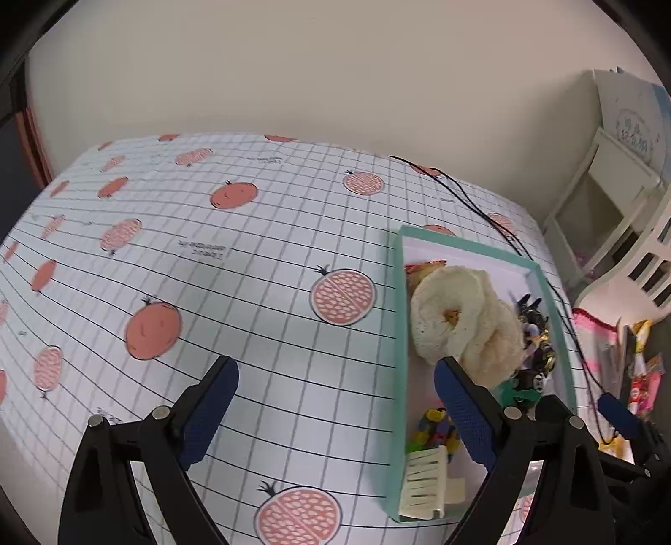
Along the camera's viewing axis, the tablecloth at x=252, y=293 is 24.8 cm out.
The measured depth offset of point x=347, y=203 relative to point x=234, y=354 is 14.8 cm.
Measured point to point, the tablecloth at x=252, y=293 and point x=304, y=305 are 5.4 cm apart.
